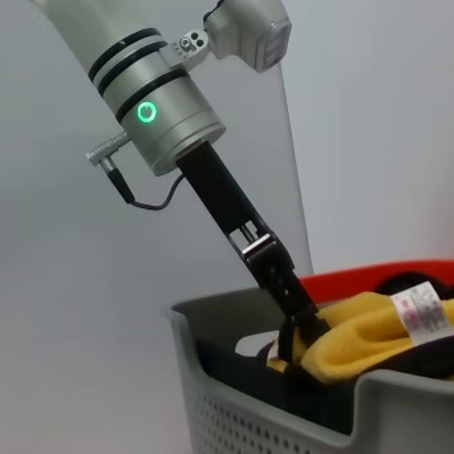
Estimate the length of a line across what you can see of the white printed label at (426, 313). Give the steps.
Physical span ≈ 2.4 cm
Opposite edges: (403, 324), (443, 306)
Apparent span = sqrt((443 - 403)^2 + (324 - 306)^2) = 44 px
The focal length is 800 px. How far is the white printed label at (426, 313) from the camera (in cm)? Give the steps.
Distance from the camera = focal length * physical span / apparent span = 800 * 2.4 / 44 = 43.6 cm
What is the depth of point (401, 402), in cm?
33.3
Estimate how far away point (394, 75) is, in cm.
74.1
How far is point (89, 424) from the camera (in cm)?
80.3
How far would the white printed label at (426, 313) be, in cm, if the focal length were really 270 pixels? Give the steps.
Distance from the camera = focal length * physical span / apparent span = 270 * 2.4 / 44 = 14.7 cm
